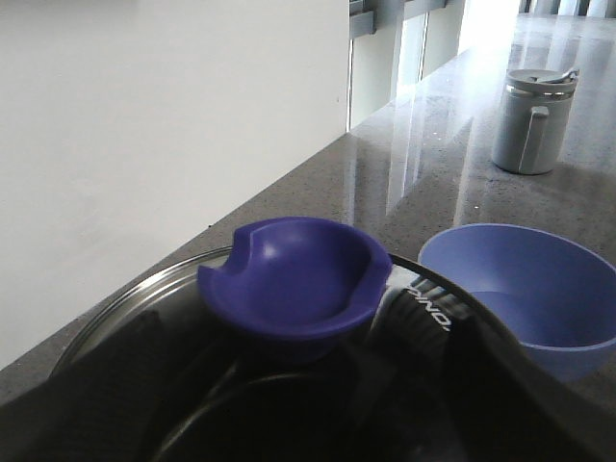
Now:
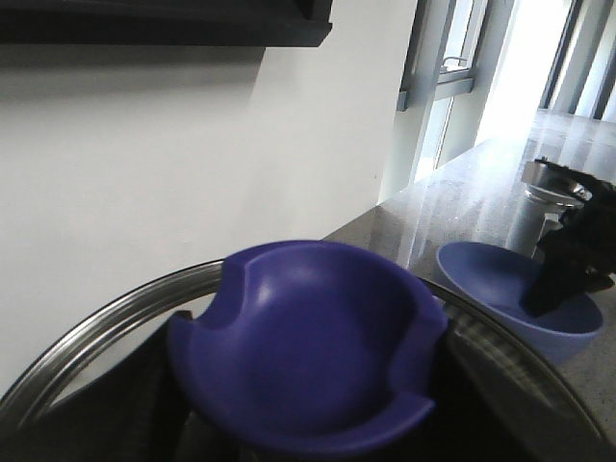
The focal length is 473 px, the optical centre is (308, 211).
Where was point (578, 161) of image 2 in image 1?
[568, 58]
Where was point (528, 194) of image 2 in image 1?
[511, 89]
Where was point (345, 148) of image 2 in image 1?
[291, 65]
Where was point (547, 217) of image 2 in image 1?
[534, 111]
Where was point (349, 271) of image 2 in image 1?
moved
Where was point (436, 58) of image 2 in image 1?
out of view
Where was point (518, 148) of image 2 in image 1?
[503, 55]
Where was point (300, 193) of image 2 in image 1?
[242, 123]
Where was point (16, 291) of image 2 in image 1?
out of view
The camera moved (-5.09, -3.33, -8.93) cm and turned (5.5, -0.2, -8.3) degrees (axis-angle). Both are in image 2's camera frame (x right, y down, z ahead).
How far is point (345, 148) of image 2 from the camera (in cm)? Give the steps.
Match in image 1: (291, 65)
Lens distortion: small
Without the rotation = (291, 65) rotated by (-5.5, 0.2, 8.3) degrees = (311, 113)
Shift in y = 113 - 148 = -35 px
Pixels from centre = 113 - 211 = -98 px
Depth = (focal length * move down - pixels from centre * move ahead) / shift = (473 * (-3.33) - (-98) * (-8.93)) / (-35) = (-1575.09 - 875.14) / (-35) = -2450.23 / (-35) = 70.0 cm
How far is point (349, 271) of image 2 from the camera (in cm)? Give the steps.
Match in image 1: it moved, so can't triangulate
Depth: about 11.7 cm
